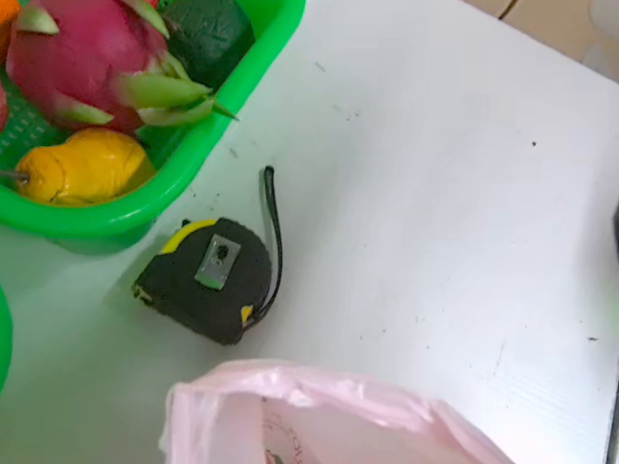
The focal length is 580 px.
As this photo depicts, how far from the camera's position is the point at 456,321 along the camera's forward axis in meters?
0.412

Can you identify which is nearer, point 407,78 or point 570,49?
point 407,78

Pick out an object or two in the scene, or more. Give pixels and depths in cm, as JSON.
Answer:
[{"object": "tape measure", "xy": [211, 277], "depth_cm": 36.7}]

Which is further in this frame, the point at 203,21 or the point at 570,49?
the point at 570,49

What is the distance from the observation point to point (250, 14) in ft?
1.468

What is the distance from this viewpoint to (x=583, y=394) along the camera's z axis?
397 mm

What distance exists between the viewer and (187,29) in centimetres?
42.4

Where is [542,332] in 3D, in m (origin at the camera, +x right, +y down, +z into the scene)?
(0.177, 0.071, 0.417)

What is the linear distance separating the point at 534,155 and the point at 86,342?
0.382 m

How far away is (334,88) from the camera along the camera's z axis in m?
0.502

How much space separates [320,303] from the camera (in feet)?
1.326

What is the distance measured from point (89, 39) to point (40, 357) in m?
0.178

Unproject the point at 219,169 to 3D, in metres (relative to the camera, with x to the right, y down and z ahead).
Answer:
(-0.063, -0.042, 0.445)

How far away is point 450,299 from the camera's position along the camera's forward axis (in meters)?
0.420

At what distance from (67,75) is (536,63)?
1.390ft

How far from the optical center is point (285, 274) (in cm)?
41.1

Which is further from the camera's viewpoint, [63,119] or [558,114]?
[558,114]

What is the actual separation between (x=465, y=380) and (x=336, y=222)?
14.2 centimetres
